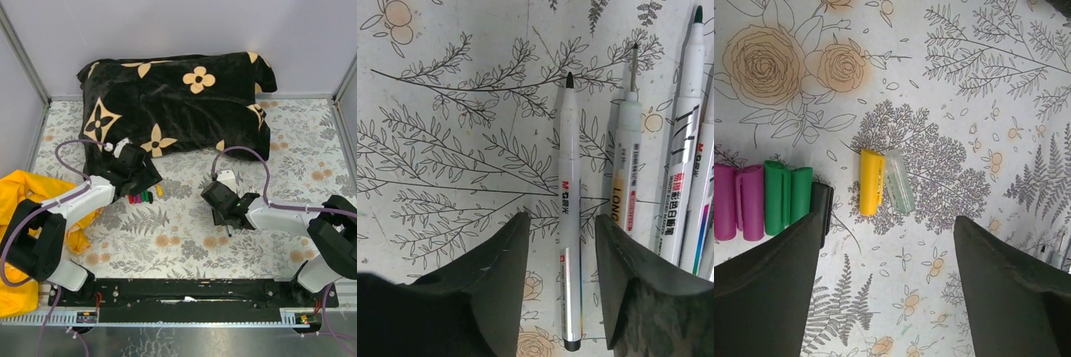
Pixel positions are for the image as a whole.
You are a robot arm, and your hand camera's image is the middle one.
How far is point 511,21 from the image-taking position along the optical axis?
0.133 m

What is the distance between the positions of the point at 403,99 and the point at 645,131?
0.106 meters

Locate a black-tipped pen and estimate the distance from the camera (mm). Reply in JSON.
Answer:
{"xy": [569, 156], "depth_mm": 143}

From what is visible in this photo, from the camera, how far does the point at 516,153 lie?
146 mm

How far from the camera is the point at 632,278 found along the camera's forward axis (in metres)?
0.074

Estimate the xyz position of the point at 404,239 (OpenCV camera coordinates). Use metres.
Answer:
(-0.062, 0.029, 0.158)

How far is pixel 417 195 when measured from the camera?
15.3 centimetres

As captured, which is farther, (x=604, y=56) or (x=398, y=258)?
(x=398, y=258)

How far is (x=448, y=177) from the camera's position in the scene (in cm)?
15.0

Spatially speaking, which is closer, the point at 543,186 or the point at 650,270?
the point at 650,270

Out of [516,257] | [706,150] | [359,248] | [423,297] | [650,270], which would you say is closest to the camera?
[423,297]

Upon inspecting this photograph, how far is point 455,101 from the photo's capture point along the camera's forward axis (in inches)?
5.57

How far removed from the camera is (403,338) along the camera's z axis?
0.141 feet

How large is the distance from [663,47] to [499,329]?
0.124 m

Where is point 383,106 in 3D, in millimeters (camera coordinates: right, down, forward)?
(-64, -31, 143)

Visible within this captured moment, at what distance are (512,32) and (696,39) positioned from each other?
2.99 inches

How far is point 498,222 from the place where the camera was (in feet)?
0.508

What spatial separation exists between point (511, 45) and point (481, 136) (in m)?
0.040
